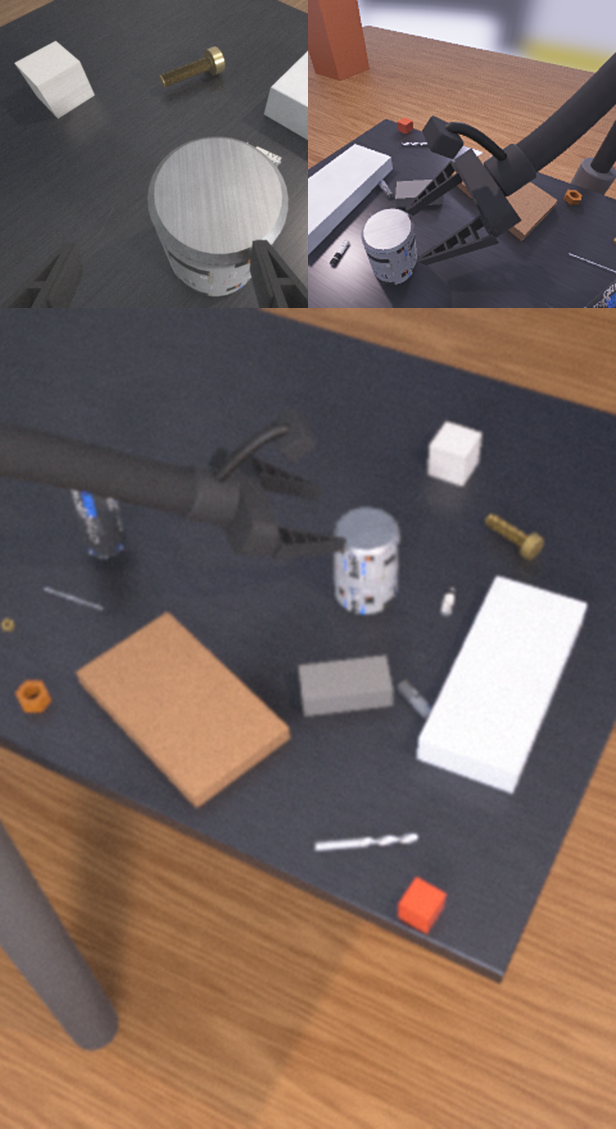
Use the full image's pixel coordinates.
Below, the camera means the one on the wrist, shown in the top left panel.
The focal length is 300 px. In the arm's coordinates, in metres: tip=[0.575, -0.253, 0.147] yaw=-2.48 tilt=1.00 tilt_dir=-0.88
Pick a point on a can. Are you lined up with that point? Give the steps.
Can: pixel (215, 210)
Spot straight below the gripper: (182, 294)
Offset right in the image ≈ 0.024 m
Offset up in the image ≈ 0.023 m
Image right, in the arm's axes = (cos(yaw), sin(yaw)) = (cos(-2.48), sin(-2.48)) = (-0.789, -0.614)
Image up, in the arm's axes = (-sin(yaw), cos(yaw)) = (0.614, -0.789)
Move = offset right * image right + offset up * image up = 0.024 * (-0.789, -0.614) + 0.023 * (0.614, -0.789) = (-0.005, -0.033) m
Target = tip + move = (0.575, -0.253) + (-0.005, -0.033) = (0.570, -0.286) m
Length of the move = sqrt((-0.005)^2 + (-0.033)^2) = 0.033 m
Lined up (within 0.02 m)? 0.033 >= 0.02, so no
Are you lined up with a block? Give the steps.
Block: pixel (55, 78)
Spot straight below the gripper: (182, 294)
Offset right in the image ≈ -0.125 m
Offset up in the image ≈ 0.196 m
Image right, in the arm's axes = (cos(yaw), sin(yaw)) = (cos(-2.48), sin(-2.48)) = (-0.789, -0.614)
Image up, in the arm's axes = (-sin(yaw), cos(yaw)) = (0.614, -0.789)
Move = offset right * image right + offset up * image up = -0.125 * (-0.789, -0.614) + 0.196 * (0.614, -0.789) = (0.219, -0.078) m
Target = tip + move = (0.575, -0.253) + (0.219, -0.078) = (0.794, -0.331) m
Length of the move = sqrt(0.219^2 + (-0.078)^2) = 0.232 m
Lined up (within 0.02 m)? 0.232 >= 0.02, so no
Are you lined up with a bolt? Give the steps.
Bolt: pixel (195, 68)
Spot straight below the gripper: (182, 294)
Offset right in the image ≈ 0.017 m
Offset up in the image ≈ 0.232 m
Image right, in the arm's axes = (cos(yaw), sin(yaw)) = (cos(-2.48), sin(-2.48)) = (-0.789, -0.614)
Image up, in the arm's axes = (-sin(yaw), cos(yaw)) = (0.614, -0.789)
Move = offset right * image right + offset up * image up = 0.017 * (-0.789, -0.614) + 0.232 * (0.614, -0.789) = (0.129, -0.193) m
Target = tip + move = (0.575, -0.253) + (0.129, -0.193) = (0.704, -0.446) m
Length of the move = sqrt(0.129^2 + (-0.193)^2) = 0.232 m
Lined up (within 0.02 m)? 0.232 >= 0.02, so no
